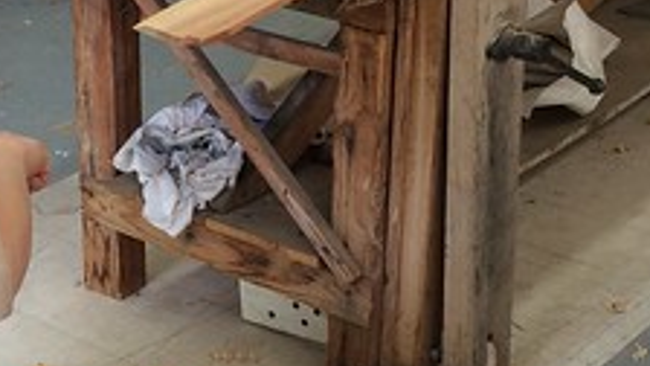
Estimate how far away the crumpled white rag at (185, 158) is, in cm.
278.7
